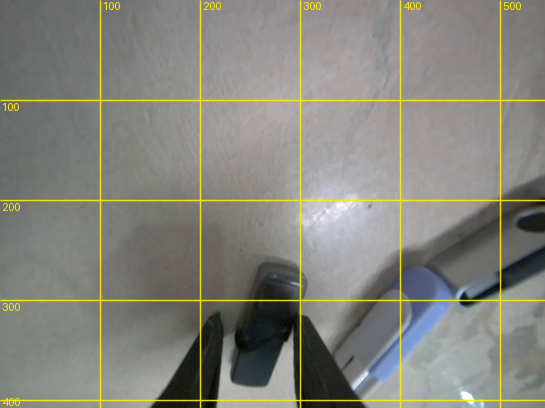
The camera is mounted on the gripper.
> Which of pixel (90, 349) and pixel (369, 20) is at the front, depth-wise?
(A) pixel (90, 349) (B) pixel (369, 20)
B
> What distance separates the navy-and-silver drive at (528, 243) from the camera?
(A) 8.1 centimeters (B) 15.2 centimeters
A
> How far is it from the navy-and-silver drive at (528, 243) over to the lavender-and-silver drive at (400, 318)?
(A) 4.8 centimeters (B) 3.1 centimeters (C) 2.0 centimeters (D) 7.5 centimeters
A
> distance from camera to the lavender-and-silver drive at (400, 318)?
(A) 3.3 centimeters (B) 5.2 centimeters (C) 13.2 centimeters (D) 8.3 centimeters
D
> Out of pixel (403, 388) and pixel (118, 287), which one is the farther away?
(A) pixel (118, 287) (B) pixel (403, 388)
B
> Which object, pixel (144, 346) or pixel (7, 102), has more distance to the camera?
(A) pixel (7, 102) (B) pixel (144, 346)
B
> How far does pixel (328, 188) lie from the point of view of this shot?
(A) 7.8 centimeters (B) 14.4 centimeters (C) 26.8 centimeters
A
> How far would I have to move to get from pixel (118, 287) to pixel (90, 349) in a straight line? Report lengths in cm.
3.0 centimeters.
